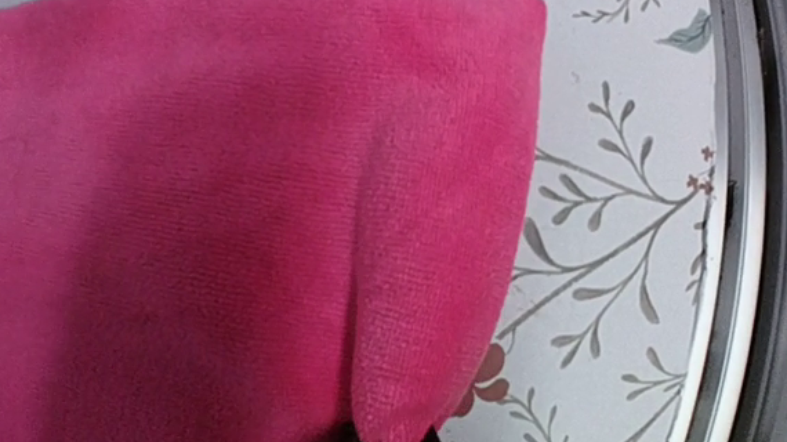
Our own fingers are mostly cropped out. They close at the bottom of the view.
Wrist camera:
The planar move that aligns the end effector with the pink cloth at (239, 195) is 1.2 inches to the left and 1.9 inches up.
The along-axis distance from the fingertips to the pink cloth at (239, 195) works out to 0.9 inches.
